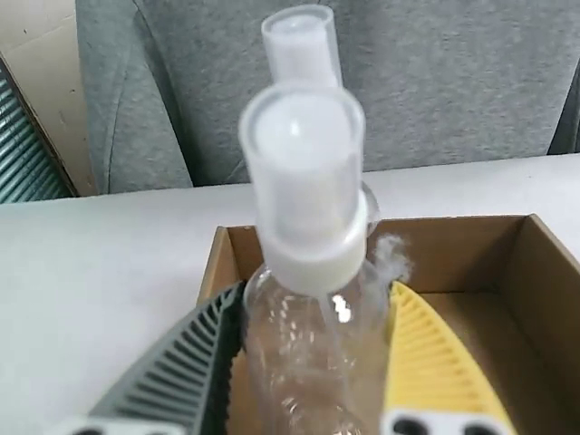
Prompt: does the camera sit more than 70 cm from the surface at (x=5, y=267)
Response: no

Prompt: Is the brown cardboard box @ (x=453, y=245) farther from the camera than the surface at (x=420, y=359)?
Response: yes

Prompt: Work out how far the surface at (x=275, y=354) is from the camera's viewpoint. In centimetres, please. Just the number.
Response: 10.8

